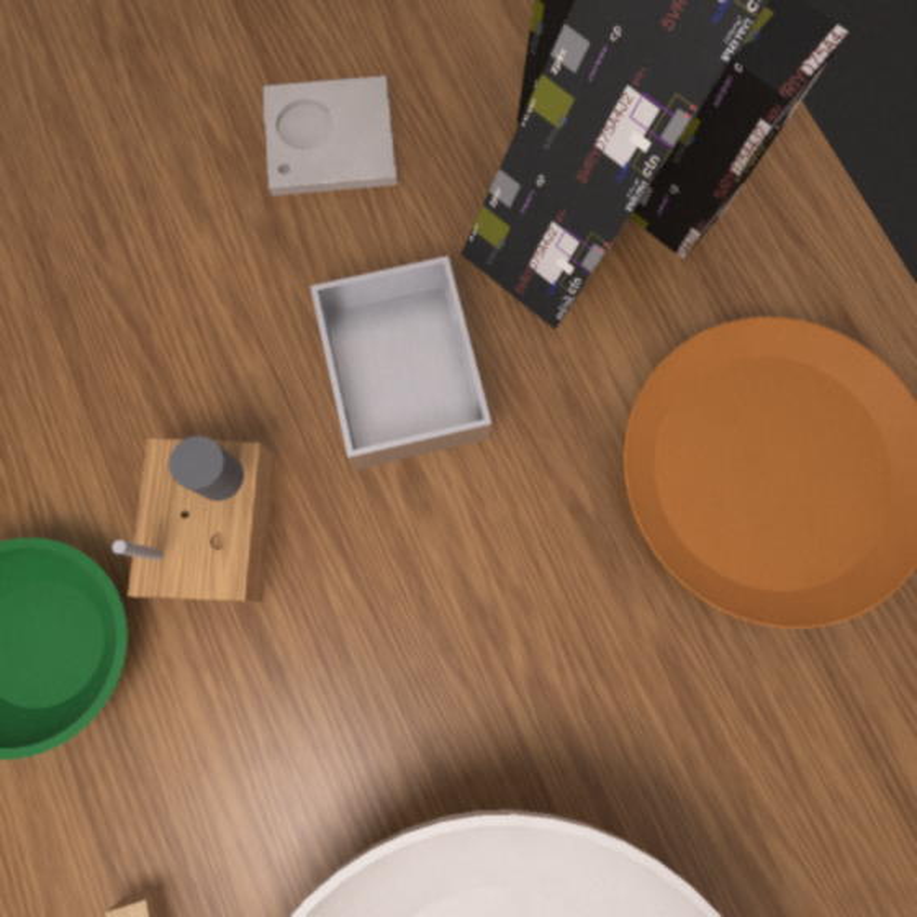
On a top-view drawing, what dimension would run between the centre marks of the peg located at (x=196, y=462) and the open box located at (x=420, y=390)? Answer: 10.7 centimetres
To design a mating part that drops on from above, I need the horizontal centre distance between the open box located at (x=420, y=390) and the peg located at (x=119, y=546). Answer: 15.1 centimetres
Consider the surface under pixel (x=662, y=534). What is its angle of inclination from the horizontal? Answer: 32 deg
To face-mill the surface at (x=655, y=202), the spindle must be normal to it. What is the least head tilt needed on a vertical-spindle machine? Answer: 90 deg
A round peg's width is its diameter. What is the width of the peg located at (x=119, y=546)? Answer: 0.5 centimetres
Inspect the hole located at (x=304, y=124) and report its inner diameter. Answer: 3.3 centimetres
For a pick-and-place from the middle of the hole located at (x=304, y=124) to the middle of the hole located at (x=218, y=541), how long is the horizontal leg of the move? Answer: 24.3 centimetres
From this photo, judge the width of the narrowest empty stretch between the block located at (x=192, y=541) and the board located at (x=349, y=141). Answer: 15.2 centimetres
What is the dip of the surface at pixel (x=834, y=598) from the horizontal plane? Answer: 32 deg
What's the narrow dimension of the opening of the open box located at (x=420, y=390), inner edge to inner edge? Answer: 6.7 centimetres
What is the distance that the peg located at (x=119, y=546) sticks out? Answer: 4.4 centimetres
